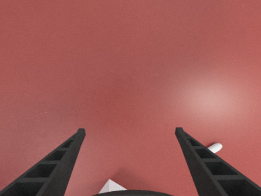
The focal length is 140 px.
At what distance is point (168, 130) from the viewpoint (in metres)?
0.241

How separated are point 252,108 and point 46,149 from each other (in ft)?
1.230

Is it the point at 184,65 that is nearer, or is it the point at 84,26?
the point at 84,26

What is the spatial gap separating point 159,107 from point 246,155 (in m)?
0.210

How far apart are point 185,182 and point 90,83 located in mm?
250

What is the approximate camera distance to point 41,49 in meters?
0.198

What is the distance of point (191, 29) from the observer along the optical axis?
22.8cm

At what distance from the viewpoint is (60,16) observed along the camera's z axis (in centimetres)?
19.7

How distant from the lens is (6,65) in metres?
0.194

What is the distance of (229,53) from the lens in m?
0.243

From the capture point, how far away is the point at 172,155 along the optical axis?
0.248m

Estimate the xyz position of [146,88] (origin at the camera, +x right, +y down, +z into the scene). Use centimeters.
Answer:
(2.7, -1.5, 22.8)

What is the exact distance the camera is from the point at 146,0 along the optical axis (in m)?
0.212

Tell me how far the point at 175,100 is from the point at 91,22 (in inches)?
7.21

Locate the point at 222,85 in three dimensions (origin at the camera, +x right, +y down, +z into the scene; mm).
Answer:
(168, -24, 248)

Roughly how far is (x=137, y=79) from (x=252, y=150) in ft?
0.895

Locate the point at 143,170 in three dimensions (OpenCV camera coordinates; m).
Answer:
(0.023, 0.129, 0.243)

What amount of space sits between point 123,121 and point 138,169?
0.091 m

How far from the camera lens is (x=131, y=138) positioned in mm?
233
